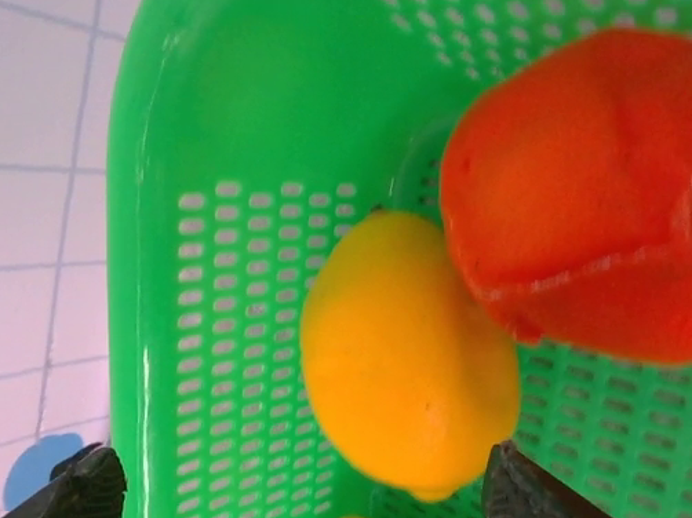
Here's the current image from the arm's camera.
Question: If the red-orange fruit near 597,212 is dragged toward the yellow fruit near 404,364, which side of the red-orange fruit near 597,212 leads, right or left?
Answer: left

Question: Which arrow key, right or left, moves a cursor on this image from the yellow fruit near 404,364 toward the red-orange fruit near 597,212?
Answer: right

